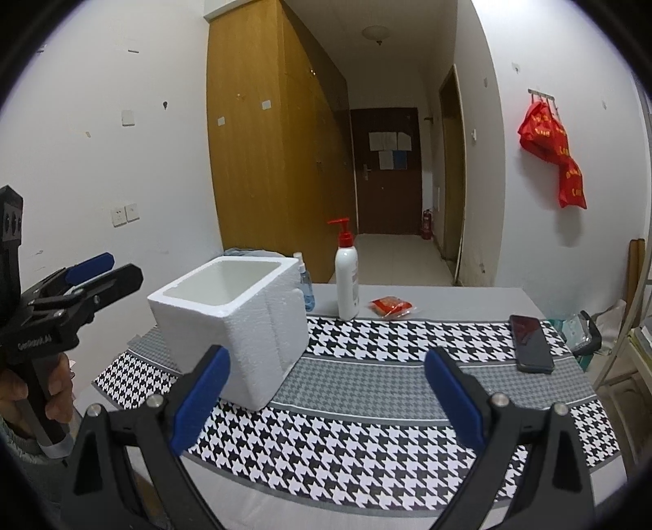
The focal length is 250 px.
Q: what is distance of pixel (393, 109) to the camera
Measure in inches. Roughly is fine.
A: 122 inches from the camera.
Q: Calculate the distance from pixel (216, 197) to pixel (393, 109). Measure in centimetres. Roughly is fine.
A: approx 308 centimetres
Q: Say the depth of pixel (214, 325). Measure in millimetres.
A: It's about 245 millimetres away.
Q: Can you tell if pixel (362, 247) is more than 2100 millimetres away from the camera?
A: Yes
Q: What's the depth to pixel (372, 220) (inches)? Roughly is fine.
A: 155 inches.
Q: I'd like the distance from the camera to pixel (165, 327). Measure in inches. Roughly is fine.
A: Depth: 12 inches.
